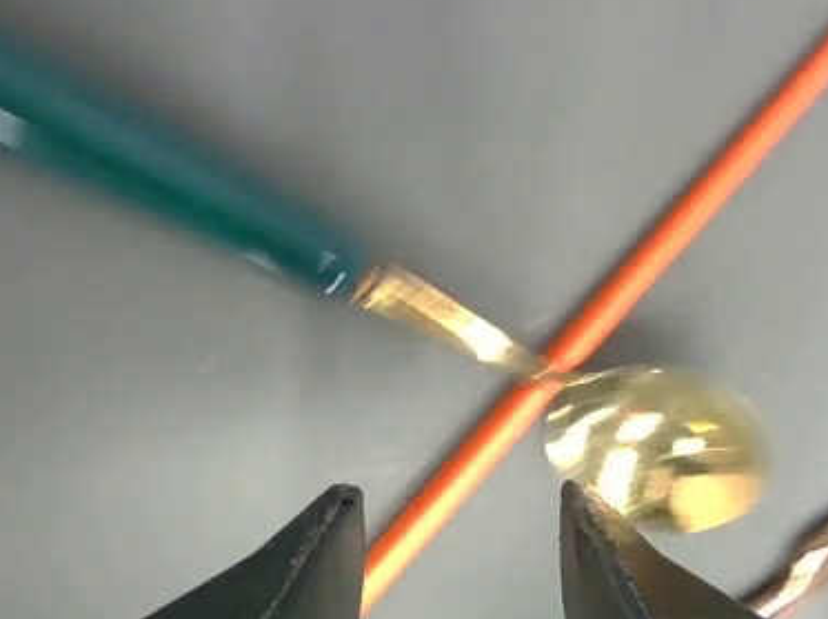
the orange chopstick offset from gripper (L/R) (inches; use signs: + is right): 0.5
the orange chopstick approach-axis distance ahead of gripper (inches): 1.3
